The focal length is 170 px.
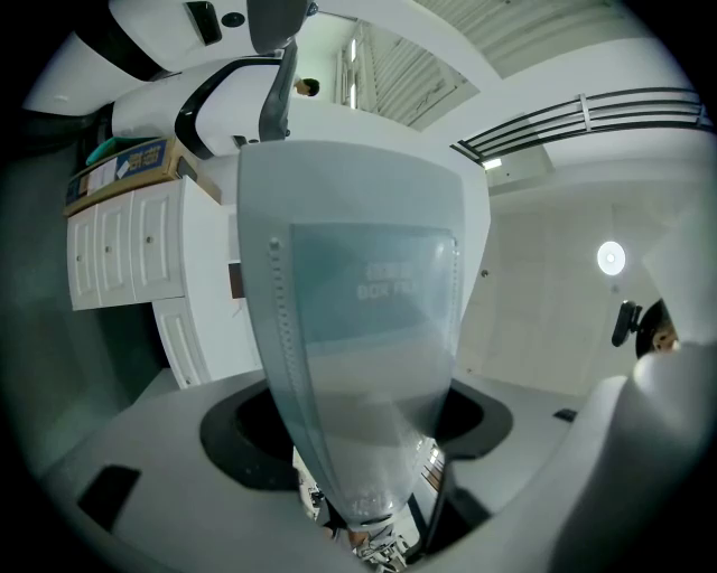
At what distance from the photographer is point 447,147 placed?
4.980 feet

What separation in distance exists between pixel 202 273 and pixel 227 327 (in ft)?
1.078

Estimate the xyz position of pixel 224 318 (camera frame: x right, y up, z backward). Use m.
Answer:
(-0.657, -0.172, -0.686)

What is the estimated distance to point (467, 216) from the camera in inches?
67.71

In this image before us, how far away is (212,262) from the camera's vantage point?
1.992 ft

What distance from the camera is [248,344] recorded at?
3.177 feet

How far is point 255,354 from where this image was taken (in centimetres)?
100.8

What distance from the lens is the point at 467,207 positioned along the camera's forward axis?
170.5 cm

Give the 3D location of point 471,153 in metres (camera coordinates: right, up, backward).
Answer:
(1.488, 1.737, -1.690)

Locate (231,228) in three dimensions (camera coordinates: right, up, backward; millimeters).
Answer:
(-702, 298, -771)

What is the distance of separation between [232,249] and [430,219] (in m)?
1.044

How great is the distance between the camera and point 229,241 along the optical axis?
77.8 cm

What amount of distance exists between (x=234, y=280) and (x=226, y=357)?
410mm

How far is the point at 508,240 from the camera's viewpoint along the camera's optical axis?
8.721 ft

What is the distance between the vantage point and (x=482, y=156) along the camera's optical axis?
169.2 centimetres
